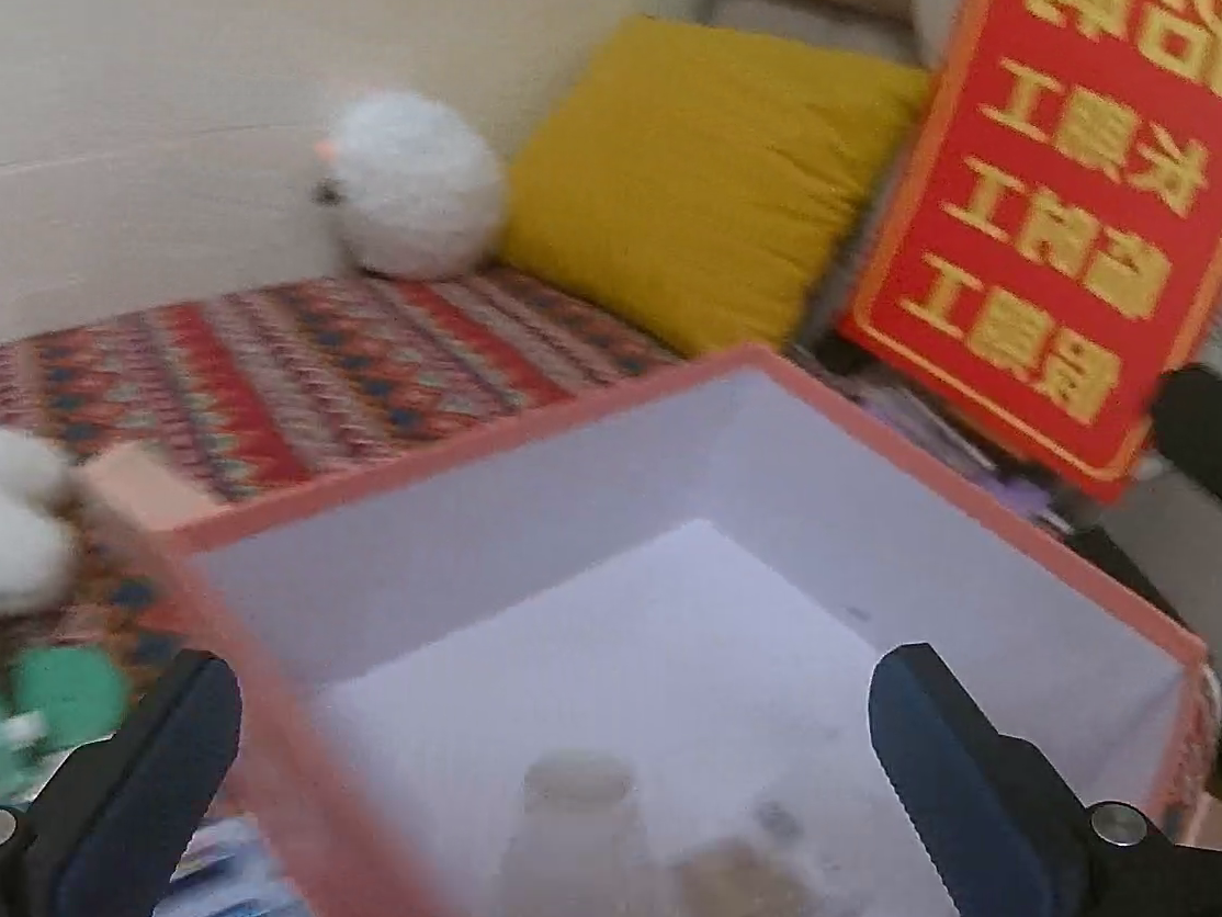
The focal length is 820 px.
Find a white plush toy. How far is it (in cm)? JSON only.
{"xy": [416, 183], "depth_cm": 71.3}
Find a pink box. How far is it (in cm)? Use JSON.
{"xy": [671, 569], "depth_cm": 47.4}
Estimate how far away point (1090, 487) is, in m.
0.569
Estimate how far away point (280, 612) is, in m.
0.315
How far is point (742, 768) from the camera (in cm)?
35.5
